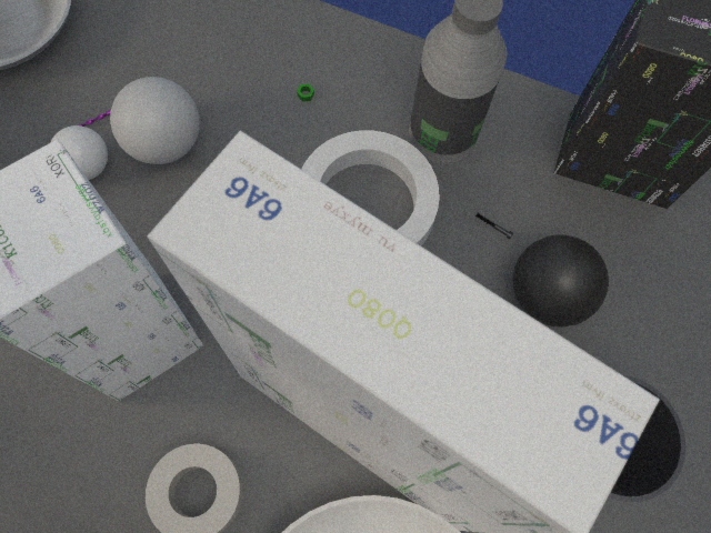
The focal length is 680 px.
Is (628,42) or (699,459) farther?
(699,459)

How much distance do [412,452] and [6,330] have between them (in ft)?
0.634

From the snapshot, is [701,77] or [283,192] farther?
[701,77]

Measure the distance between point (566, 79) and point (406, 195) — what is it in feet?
3.043

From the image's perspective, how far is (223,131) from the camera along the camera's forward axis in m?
0.568

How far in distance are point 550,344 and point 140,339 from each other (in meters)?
0.271

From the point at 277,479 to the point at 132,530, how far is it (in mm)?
101

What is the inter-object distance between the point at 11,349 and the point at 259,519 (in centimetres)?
22.0

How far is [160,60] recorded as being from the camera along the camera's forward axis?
1.940ft

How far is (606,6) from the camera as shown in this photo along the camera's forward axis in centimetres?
140.8

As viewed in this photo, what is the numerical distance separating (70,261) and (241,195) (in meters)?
0.108

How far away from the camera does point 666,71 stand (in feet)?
1.379

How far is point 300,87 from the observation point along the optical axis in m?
0.577

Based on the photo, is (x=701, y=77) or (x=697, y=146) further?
(x=697, y=146)

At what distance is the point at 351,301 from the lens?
0.242m

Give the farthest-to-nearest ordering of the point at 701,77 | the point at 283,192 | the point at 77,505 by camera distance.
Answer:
the point at 77,505 → the point at 701,77 → the point at 283,192

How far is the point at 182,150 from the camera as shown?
526 millimetres

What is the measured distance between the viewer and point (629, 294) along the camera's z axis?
527 mm

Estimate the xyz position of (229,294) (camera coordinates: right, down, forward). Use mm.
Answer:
(-45, 10, 245)

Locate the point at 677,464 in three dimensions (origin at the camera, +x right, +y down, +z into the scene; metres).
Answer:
(0.192, 0.118, 0.408)

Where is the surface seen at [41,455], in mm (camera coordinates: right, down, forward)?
(-218, 132, 475)

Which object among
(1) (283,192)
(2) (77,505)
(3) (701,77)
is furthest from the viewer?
(2) (77,505)

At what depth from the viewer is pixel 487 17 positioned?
1.388ft
